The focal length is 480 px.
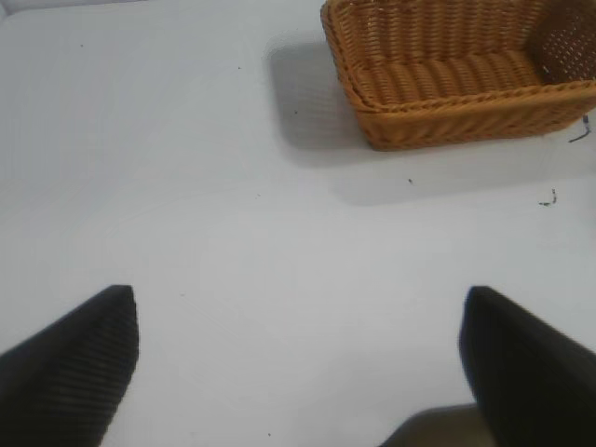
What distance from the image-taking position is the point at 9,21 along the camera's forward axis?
57.6cm

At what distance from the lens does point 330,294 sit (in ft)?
1.19

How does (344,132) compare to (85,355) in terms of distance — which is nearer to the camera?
(85,355)

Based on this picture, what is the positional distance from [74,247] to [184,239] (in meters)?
0.09

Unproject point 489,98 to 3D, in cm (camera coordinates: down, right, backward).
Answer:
(-8.7, 14.3, -37.4)

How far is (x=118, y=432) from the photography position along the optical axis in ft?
1.01

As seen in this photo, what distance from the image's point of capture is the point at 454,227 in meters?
0.40

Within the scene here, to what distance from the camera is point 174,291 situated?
1.207ft

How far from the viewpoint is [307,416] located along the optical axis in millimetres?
312

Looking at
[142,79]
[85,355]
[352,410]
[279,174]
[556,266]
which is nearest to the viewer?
[85,355]

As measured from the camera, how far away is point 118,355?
0.366 feet

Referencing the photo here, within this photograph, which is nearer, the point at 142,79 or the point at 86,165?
the point at 86,165

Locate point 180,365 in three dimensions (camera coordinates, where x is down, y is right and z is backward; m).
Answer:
(0.107, -0.085, -0.334)

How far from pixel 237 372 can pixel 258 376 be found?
15 millimetres

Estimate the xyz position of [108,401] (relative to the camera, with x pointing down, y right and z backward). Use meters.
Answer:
(0.042, -0.043, -0.108)

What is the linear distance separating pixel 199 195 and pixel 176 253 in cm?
6.0

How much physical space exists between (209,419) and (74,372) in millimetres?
244

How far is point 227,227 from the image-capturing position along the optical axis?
0.40 meters

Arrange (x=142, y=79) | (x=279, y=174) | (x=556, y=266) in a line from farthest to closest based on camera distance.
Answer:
(x=142, y=79)
(x=279, y=174)
(x=556, y=266)

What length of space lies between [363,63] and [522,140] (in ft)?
0.57

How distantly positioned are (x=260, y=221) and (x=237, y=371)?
0.12 meters

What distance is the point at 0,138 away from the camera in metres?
0.47

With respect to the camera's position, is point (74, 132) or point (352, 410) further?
point (74, 132)
